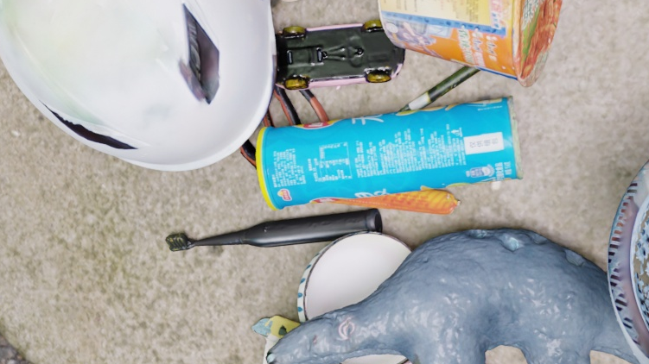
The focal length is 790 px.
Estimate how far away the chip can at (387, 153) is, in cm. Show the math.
Opposite edges: (256, 170), (517, 138)
Real span across the view ≈ 21.7 cm
Span in pixels = sqrt((517 - 256)^2 + (170 - 138)^2) = 263 px
Depth = focal length * real span / span in pixels = 790 * 21.7 / 263 = 65.2 cm
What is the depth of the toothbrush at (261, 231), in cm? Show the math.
Opposite edges: (168, 246), (381, 221)
Real span across the view ≈ 19.8 cm
Span in pixels = sqrt((381 - 168)^2 + (246 - 221)^2) = 214 px
Depth = focal length * real span / span in pixels = 790 * 19.8 / 214 = 73.1 cm
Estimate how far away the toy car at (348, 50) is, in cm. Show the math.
Opposite edges: (277, 61), (405, 51)
Real span across the view ≈ 11.1 cm
Span in pixels = sqrt((405 - 277)^2 + (61 - 51)^2) = 128 px
Depth = focal length * real span / span in pixels = 790 * 11.1 / 128 = 68.5 cm
